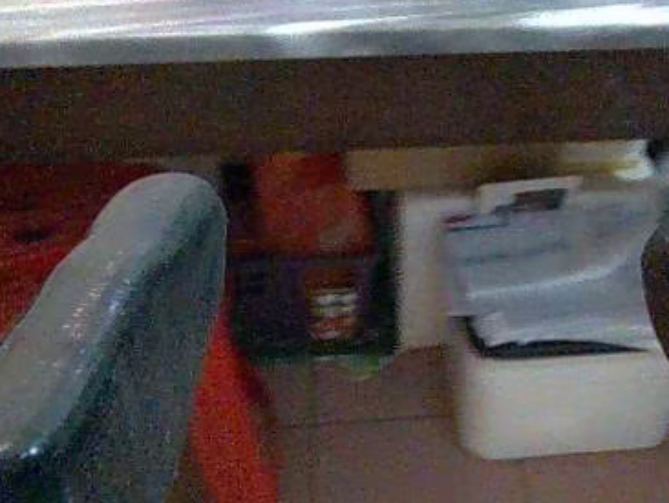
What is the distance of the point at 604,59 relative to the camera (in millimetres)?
409

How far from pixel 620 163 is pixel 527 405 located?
0.37 metres

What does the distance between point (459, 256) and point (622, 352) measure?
0.23m

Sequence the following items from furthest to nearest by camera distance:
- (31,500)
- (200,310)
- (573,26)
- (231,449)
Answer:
1. (231,449)
2. (573,26)
3. (200,310)
4. (31,500)

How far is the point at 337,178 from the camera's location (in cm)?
104.0

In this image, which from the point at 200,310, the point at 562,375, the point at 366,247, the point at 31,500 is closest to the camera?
the point at 31,500

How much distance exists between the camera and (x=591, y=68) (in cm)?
41.4

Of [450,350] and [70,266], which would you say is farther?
[450,350]

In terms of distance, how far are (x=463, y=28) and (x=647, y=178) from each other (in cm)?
73.9

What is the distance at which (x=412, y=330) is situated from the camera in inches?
45.56

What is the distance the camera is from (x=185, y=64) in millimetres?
407

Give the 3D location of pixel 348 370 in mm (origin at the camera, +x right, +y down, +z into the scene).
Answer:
(23, 182, 1169)

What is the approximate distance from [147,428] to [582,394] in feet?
3.16

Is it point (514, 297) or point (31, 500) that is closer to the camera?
point (31, 500)

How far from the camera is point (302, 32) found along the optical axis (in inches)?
15.82

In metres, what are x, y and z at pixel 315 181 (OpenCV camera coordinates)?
(-0.026, -0.098, 1.044)

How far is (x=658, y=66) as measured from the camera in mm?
414

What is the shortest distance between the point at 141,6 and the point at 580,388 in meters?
0.75

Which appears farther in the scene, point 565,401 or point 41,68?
point 565,401

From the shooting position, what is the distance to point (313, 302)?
115.6cm

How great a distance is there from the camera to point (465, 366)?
94.7 cm

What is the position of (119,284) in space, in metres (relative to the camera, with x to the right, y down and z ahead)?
(-0.020, 0.003, 0.073)

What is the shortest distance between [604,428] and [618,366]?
0.12m
